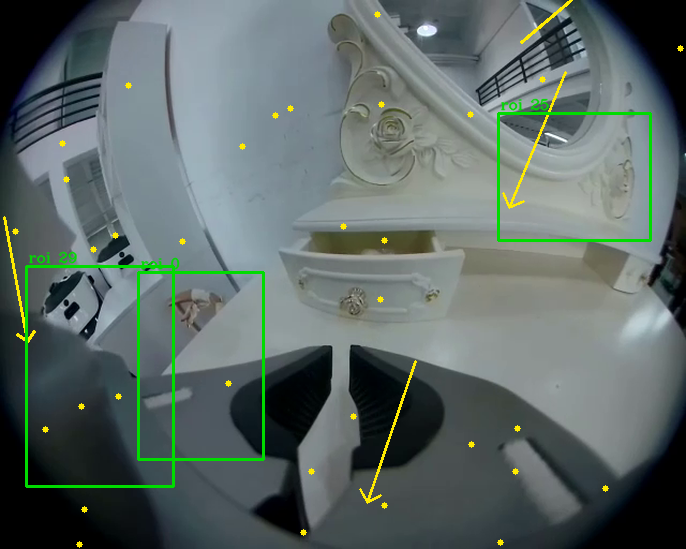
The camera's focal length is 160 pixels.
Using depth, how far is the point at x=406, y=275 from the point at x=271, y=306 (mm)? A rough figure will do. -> 181 millimeters
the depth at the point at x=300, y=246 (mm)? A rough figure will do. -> 184 millimeters
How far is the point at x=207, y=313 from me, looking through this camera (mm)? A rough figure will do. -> 505 millimeters
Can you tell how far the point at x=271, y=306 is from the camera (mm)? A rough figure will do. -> 213 millimeters
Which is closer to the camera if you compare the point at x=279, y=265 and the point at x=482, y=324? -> The point at x=482, y=324
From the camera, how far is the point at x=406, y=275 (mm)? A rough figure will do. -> 125 millimeters
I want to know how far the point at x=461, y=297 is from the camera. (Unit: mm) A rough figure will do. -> 167 millimeters
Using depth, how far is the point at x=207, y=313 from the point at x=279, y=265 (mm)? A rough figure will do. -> 475 millimeters
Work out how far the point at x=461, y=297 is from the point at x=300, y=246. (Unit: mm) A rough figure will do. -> 200 millimeters
